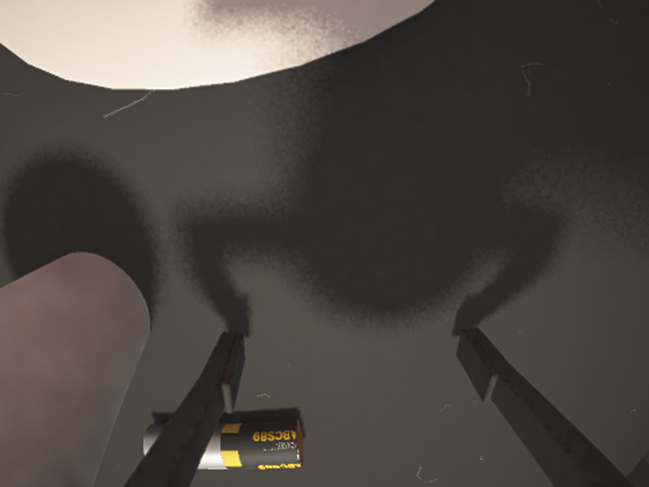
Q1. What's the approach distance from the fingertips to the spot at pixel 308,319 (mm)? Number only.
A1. 9

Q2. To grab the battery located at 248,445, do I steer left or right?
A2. left

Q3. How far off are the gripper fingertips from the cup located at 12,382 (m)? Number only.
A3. 0.105

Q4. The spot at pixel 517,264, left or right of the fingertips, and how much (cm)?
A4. right: 6.2

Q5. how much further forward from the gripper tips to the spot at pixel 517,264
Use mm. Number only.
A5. 8

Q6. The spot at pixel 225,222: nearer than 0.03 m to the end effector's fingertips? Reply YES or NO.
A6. NO

